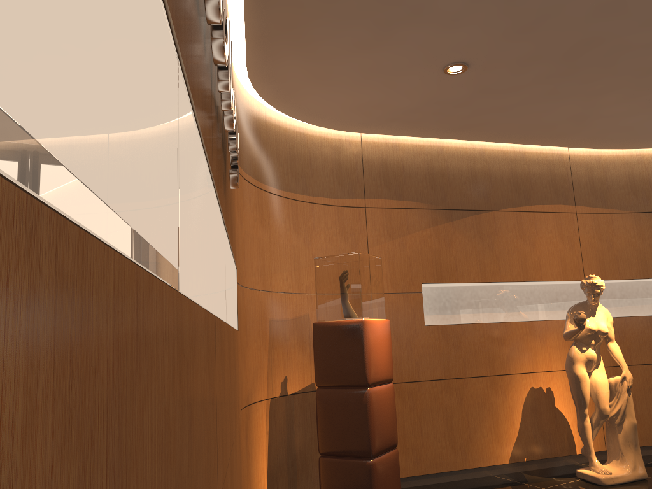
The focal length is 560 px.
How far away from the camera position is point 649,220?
20.8ft

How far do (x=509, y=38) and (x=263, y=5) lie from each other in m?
1.69

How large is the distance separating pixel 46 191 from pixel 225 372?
1803 mm

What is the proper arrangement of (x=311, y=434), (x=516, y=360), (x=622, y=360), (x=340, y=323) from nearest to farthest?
1. (x=340, y=323)
2. (x=311, y=434)
3. (x=622, y=360)
4. (x=516, y=360)

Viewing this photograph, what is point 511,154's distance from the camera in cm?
607

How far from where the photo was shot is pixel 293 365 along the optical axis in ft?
15.4

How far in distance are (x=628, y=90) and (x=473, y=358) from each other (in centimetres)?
276

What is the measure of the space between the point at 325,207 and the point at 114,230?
4.77m

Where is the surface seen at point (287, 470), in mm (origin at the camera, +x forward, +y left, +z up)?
(4458, 304, -1787)

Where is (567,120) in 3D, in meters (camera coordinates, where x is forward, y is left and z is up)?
(5.37, -2.30, 1.18)

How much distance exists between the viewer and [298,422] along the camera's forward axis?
4.65 metres

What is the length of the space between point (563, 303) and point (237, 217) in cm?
379

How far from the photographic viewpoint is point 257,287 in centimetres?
436

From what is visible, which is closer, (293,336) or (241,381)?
(241,381)

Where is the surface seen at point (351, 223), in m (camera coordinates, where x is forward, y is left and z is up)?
(5.36, -0.24, 0.20)

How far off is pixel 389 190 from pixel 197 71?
438 cm

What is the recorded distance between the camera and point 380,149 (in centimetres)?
560

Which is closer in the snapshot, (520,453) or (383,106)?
(383,106)

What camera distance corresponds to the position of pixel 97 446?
40cm

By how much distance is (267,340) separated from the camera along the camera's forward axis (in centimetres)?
442

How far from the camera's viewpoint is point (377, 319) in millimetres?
4284

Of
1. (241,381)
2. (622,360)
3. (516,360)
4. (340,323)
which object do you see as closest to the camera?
(241,381)

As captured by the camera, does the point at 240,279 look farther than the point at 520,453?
No
